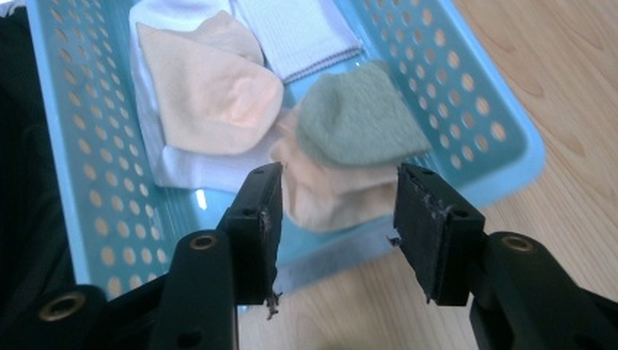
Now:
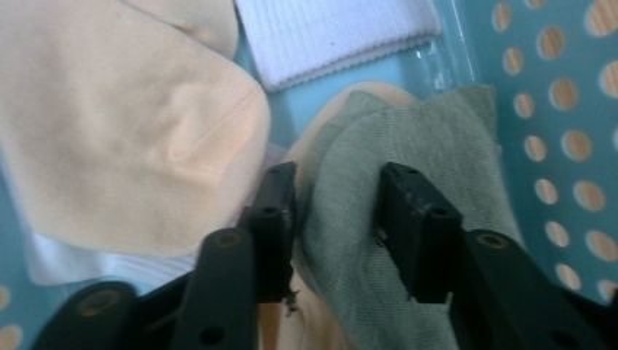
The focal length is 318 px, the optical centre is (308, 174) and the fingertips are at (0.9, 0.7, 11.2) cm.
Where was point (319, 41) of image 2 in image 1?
[304, 58]
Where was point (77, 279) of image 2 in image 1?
[181, 185]
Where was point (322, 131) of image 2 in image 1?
[310, 98]
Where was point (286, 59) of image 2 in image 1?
[288, 67]
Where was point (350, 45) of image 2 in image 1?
[318, 57]
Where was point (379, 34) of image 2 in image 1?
[331, 51]
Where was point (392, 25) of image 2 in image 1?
[337, 47]
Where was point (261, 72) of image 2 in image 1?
[276, 74]
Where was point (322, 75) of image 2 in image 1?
[307, 73]
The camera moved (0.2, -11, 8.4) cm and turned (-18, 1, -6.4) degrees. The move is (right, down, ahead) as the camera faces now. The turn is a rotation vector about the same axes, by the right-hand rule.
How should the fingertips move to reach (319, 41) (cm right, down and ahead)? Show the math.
Match in image 1: (304, 58)
Lens distortion: small
Without the rotation = (304, 58) rotated by (18, -1, 6.4) degrees = (319, -75)
Parallax in y = -75 - 41 = -116 px
Pixels from centre = -75 - 174 = -249 px
Depth = (focal length · move down - pixels from centre · move ahead) / parallax = (318 · (-11) - (-249) · 8.4) / (-116) = (-3498 - (-2091.6)) / (-116) = -1406.4 / (-116) = 12.1 cm
Right of the camera = (x - centre x) · depth / focal length = (319 - 308) · 12.1 / 318 = 0.4 cm
Down from the camera = (y - centre y) · depth / focal length = (41 - 174) · 12.1 / 318 = -5.1 cm
From the fingertips = (right, down, depth) - fingertips = (0.4, -5.1, 12.1) - (0.9, 0.7, 11.2) = (-0.5, -5.8, 0.9) cm
Would closing now pinch that exact spot? no
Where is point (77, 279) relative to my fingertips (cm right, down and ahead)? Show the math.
Match in image 1: (181, 185)
Lens distortion: small
Without the rotation = (181, 185) rotated by (18, -1, 6.4) degrees = (174, 67)
Parallax in y = 67 - 279 = -212 px
Pixels from centre = 67 - 174 = -107 px
Depth = (focal length · move down - pixels from centre · move ahead) / parallax = (318 · (-11) - (-107) · 8.4) / (-212) = (-3498 - (-898.8)) / (-212) = -2599.2 / (-212) = 12.3 cm
Right of the camera = (x - centre x) · depth / focal length = (77 - 308) · 12.3 / 318 = -8.9 cm
Down from the camera = (y - centre y) · depth / focal length = (279 - 174) · 12.3 / 318 = 4.1 cm
From the fingertips = (right, down, depth) - fingertips = (-8.9, 4.1, 12.3) - (0.9, 0.7, 11.2) = (-9.8, 3.4, 1.1) cm
Would closing now pinch that exact spot? no
